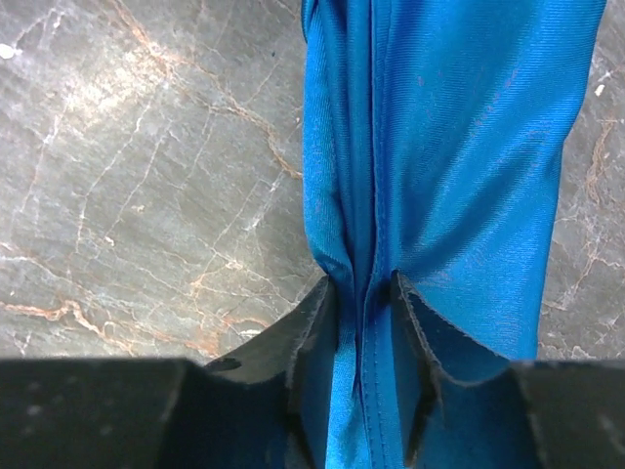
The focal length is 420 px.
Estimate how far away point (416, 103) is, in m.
0.132
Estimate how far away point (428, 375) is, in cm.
6.7
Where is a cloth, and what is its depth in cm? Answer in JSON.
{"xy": [446, 78], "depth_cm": 13.1}
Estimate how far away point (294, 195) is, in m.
0.140
